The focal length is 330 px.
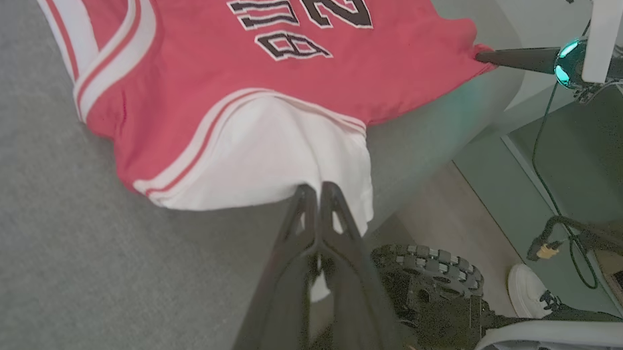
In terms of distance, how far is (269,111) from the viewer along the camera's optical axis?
0.146 metres

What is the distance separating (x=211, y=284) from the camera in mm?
202

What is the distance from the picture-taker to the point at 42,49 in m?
0.179

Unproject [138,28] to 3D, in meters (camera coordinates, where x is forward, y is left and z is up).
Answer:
(0.194, 0.104, 0.089)

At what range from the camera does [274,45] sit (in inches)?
9.69

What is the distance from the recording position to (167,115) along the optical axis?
177 millimetres

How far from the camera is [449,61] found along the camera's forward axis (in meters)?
0.357

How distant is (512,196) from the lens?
3.096 feet

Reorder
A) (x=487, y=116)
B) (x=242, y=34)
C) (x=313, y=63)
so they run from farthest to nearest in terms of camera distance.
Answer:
(x=487, y=116) → (x=313, y=63) → (x=242, y=34)

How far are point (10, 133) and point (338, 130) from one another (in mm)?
166

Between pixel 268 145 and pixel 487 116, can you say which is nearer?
pixel 268 145

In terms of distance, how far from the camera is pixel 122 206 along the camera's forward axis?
0.182 meters

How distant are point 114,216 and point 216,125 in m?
0.082

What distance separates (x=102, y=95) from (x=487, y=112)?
479 mm

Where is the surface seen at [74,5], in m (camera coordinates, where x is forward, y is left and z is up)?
(0.191, 0.144, 0.103)

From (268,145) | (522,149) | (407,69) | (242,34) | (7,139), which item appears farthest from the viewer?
(522,149)

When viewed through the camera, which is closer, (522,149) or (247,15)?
(247,15)

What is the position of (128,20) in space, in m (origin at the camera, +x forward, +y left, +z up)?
(0.193, 0.111, 0.094)

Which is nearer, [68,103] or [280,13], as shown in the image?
[68,103]

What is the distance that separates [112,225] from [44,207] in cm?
3.2

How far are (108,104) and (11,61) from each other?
0.208 ft

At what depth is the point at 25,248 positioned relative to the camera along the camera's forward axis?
15.6cm

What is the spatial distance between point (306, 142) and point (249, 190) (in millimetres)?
31
